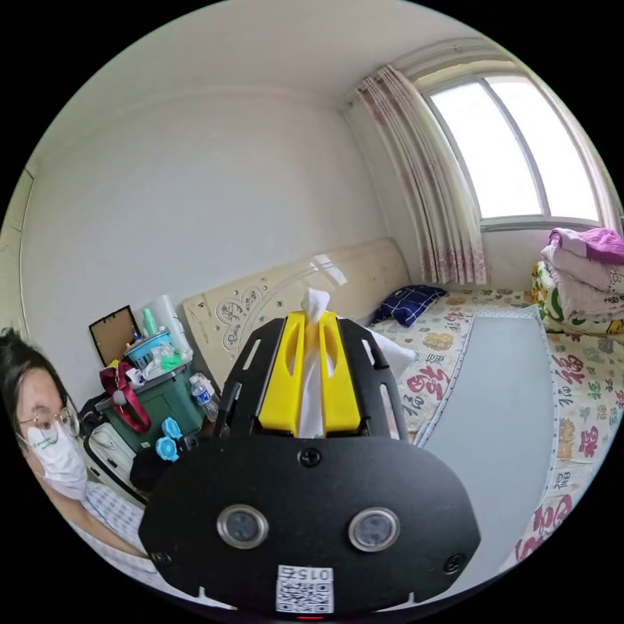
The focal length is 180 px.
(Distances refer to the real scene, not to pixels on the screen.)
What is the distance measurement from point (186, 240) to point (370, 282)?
1.600 metres

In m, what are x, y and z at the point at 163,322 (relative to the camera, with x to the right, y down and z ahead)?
(-0.909, 0.032, 0.923)

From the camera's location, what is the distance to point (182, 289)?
1.050 meters

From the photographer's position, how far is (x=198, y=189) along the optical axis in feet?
3.314

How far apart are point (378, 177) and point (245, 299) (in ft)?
6.668

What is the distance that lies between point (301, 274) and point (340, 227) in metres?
0.690

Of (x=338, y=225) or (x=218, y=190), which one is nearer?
(x=218, y=190)

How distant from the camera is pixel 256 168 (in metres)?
1.183

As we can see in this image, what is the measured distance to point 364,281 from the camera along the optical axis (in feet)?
5.505

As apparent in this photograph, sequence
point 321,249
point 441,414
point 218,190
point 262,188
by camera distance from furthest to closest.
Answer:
1. point 321,249
2. point 262,188
3. point 218,190
4. point 441,414

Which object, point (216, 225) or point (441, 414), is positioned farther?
point (216, 225)

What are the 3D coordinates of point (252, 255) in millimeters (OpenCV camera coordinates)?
(-420, -448, 1260)

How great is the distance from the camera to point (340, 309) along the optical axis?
59.51 inches

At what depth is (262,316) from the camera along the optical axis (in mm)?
1215

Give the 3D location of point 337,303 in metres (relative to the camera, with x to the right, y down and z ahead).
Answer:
(0.227, -0.109, 1.508)

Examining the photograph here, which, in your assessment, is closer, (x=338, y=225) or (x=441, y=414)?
(x=441, y=414)

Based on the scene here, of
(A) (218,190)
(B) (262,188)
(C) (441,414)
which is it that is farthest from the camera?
(B) (262,188)

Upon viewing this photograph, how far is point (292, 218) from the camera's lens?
1.387m

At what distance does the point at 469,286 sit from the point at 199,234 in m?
2.417

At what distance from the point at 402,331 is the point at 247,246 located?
1.297 m

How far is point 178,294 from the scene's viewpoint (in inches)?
40.86

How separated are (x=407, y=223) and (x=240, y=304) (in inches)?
73.48

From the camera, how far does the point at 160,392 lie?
0.667 metres
